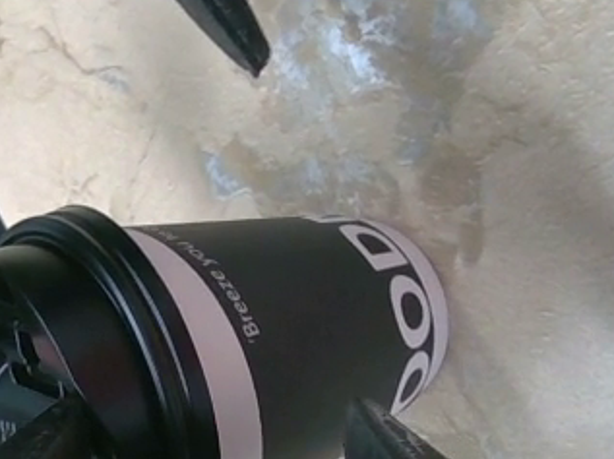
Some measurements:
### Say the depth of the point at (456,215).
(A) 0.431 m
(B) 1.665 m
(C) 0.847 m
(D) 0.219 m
(D) 0.219 m

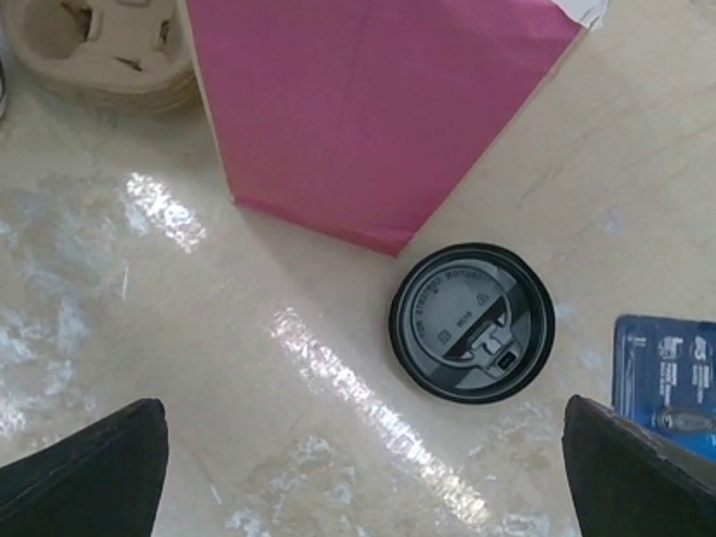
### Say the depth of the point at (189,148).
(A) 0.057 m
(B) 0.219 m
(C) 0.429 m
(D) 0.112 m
(C) 0.429 m

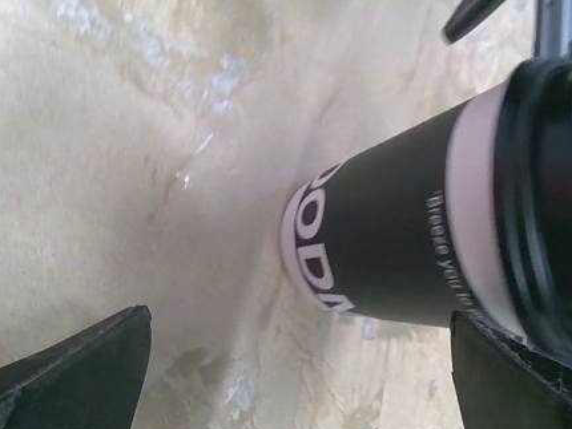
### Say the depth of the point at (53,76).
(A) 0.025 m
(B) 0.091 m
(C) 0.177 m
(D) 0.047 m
(C) 0.177 m

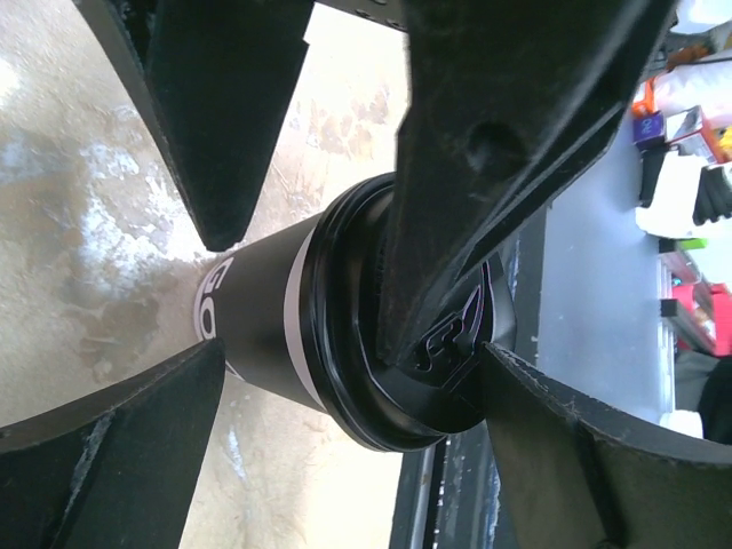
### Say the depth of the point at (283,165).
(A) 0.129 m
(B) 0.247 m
(B) 0.247 m

